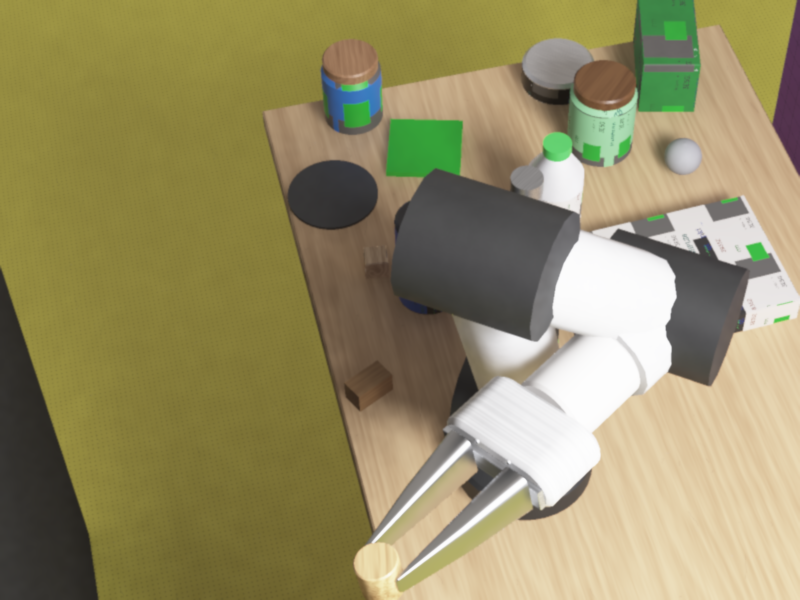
The ball at (x=683, y=156) has a depth from the camera of 192 centimeters.
The distance of the cylinder at (x=377, y=571) from the surface at (x=337, y=219) is about 69 centimeters.
In camera coordinates, the cylinder at (x=377, y=571) has a depth of 130 centimeters.
